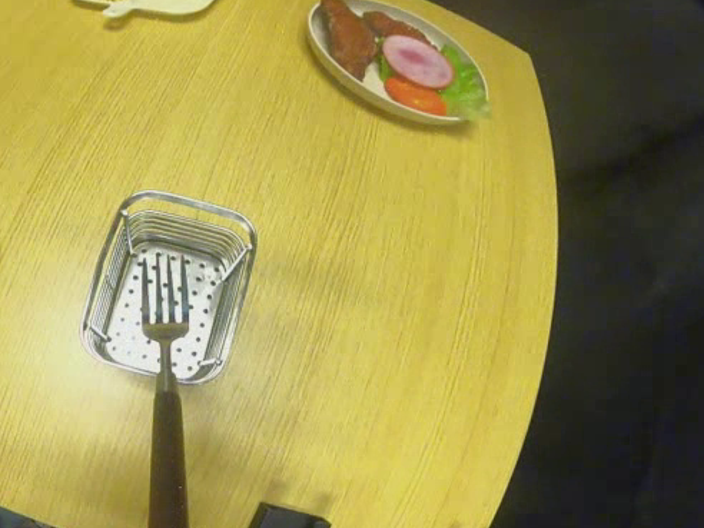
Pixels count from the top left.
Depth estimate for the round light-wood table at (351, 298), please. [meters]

About 0.363 m

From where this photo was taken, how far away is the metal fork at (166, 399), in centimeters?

About 17.8 cm

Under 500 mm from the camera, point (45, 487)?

Yes

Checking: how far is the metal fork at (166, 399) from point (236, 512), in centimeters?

About 17.7 cm

